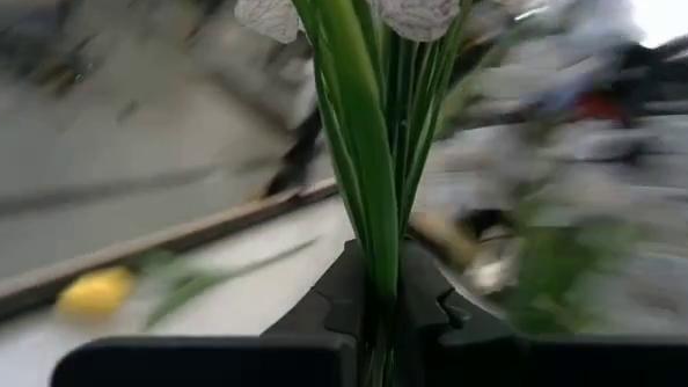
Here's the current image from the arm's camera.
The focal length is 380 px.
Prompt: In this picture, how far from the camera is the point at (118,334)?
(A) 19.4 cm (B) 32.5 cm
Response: (B)

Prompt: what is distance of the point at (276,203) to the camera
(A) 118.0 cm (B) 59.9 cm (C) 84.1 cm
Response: (B)

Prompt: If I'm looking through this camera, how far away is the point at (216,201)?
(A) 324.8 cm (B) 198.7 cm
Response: (B)

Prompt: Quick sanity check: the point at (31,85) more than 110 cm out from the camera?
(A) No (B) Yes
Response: (B)

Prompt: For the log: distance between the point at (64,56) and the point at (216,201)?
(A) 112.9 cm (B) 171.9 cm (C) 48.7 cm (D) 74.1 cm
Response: (B)

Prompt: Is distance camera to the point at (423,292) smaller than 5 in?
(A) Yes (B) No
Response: (A)

